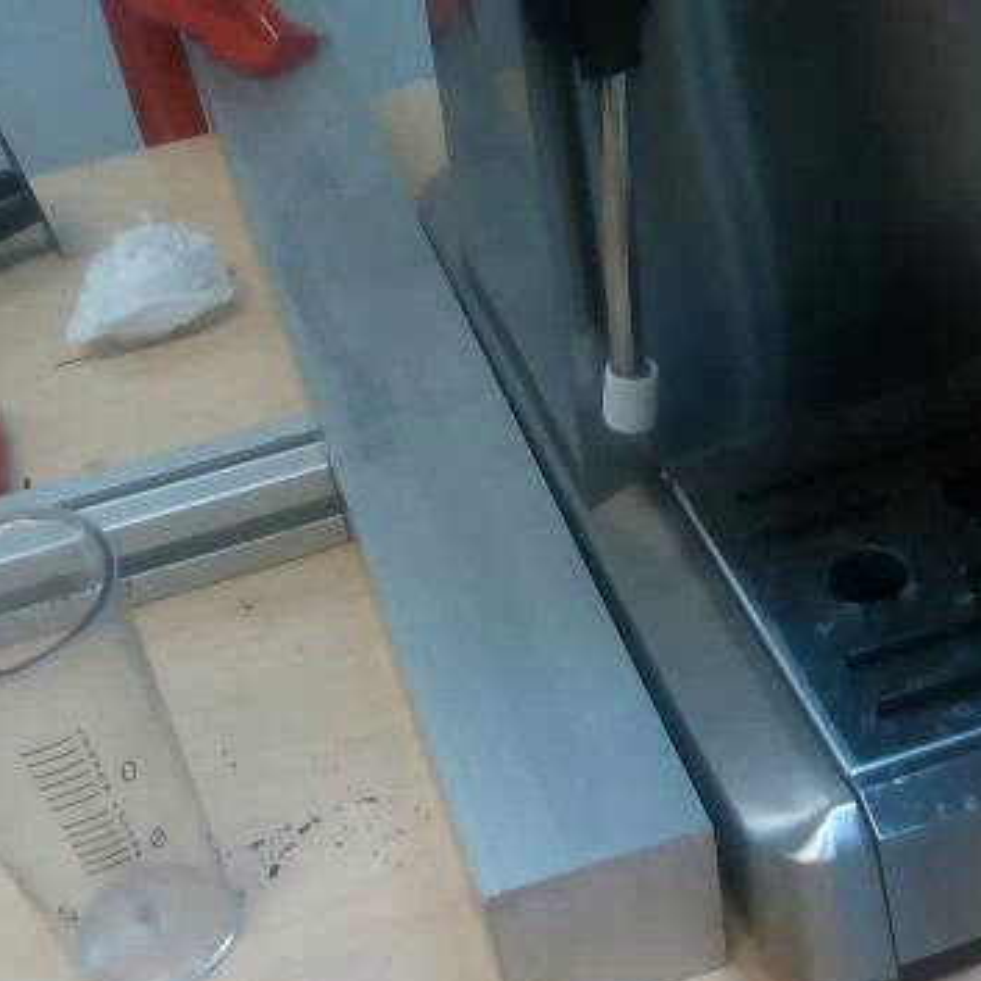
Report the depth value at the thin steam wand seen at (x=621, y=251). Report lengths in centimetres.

37.6

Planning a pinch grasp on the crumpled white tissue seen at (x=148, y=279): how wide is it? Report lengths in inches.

2.1

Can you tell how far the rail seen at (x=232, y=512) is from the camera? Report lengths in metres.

0.484

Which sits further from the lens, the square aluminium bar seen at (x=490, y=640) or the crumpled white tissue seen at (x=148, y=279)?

crumpled white tissue

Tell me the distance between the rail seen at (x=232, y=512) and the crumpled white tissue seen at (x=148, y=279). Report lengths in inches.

5.2

